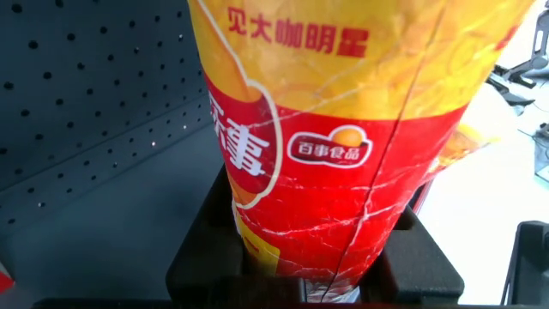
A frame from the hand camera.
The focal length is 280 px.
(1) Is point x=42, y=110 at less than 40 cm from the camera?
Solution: Yes
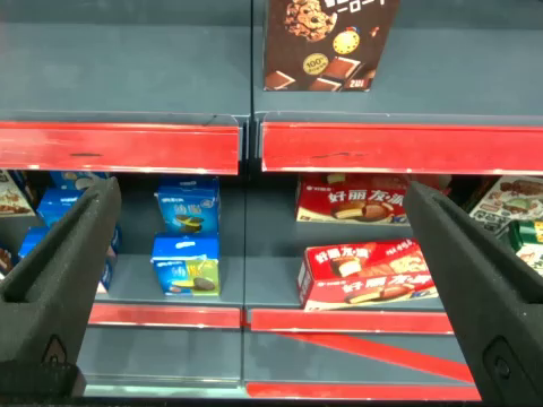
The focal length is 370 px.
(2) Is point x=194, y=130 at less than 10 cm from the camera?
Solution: No
